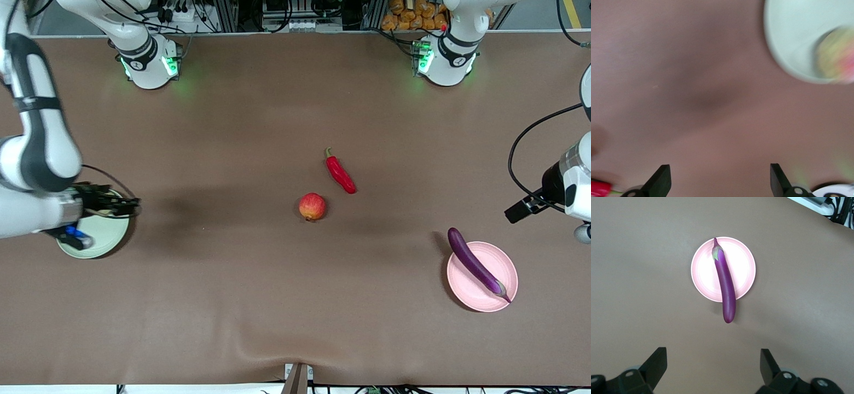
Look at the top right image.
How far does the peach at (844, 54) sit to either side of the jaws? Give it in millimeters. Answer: right: 180 mm
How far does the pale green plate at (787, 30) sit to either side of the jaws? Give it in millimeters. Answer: right: 95 mm
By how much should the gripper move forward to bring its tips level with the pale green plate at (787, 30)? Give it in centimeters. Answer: 10.5 cm
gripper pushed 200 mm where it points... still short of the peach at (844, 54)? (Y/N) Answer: N
